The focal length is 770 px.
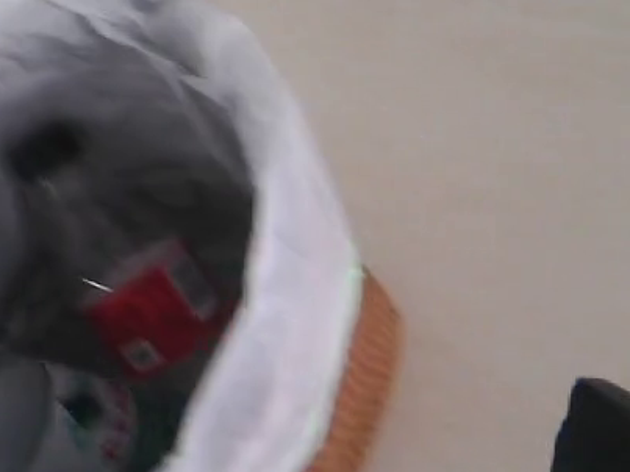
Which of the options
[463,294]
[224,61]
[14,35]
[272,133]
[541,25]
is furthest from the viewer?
[541,25]

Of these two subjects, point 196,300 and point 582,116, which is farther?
point 582,116

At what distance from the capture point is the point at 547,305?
42.9cm

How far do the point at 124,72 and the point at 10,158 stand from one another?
0.088 meters

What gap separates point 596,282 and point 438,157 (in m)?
0.116

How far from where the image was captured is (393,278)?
0.460m

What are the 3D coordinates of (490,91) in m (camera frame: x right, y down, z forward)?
(0.106, -0.089, 0.486)

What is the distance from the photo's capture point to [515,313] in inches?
17.01

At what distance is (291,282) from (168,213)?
9.17 inches

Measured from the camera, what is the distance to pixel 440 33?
512 mm

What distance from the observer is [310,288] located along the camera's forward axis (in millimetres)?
216

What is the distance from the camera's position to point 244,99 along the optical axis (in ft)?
0.784

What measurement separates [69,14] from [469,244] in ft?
0.857

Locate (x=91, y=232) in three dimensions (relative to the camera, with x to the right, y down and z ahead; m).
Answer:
(-0.125, -0.002, 0.420)

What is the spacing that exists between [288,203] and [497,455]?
0.821ft

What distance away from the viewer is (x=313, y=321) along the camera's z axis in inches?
8.55

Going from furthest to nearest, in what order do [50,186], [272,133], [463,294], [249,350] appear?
[463,294], [50,186], [272,133], [249,350]

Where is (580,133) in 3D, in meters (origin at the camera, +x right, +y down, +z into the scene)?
(0.150, -0.058, 0.458)

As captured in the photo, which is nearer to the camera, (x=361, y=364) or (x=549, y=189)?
(x=361, y=364)

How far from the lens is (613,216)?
434 millimetres

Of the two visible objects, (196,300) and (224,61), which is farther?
(196,300)

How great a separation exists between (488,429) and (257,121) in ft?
0.827

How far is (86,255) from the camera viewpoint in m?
0.430
